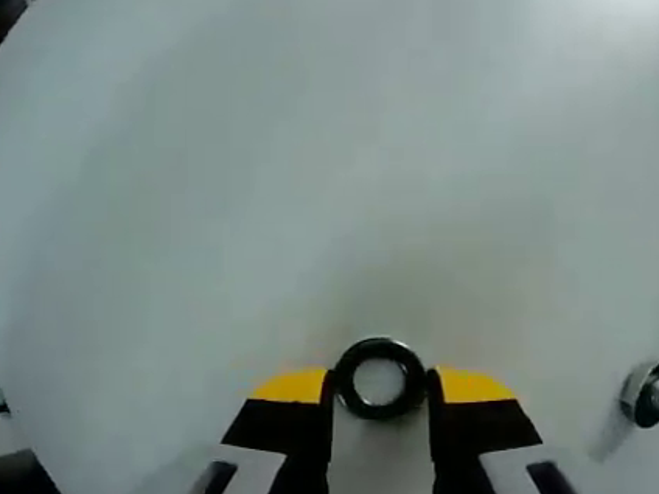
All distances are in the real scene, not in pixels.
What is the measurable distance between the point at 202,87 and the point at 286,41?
0.170 ft

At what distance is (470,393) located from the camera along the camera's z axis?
0.08 metres

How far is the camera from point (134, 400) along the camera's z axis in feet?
0.45

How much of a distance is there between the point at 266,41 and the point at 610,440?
0.28 m

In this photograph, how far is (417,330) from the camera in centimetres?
12.3

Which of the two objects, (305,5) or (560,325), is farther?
(305,5)

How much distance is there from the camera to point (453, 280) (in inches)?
4.84

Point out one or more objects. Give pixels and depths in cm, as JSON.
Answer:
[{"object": "washer", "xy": [380, 378], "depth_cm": 12.3}, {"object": "white table", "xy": [325, 129], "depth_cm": 13.9}]

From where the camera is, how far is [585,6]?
12.6 centimetres

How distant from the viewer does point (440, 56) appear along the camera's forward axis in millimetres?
136

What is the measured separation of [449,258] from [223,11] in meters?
0.20

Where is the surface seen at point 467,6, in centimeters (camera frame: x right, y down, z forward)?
(7.4, -13.7, 13.8)

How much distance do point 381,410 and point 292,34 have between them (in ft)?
0.61

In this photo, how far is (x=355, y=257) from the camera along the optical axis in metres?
0.13

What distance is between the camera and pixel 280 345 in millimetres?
130

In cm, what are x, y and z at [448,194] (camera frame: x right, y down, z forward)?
(4.9, -2.1, 12.7)

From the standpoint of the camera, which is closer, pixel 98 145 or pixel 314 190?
pixel 314 190

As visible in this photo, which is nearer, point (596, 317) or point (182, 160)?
point (596, 317)
